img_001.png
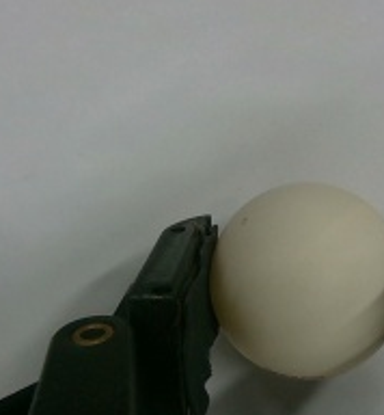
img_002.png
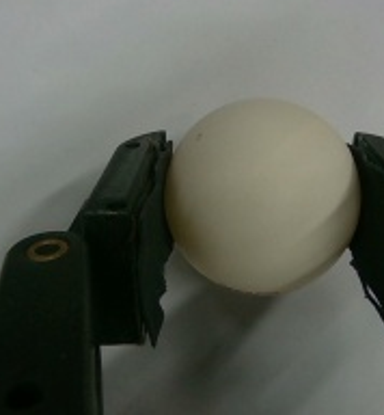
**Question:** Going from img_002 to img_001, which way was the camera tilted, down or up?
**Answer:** up

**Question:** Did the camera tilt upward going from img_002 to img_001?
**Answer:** yes

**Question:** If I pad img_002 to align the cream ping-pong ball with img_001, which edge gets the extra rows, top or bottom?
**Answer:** top

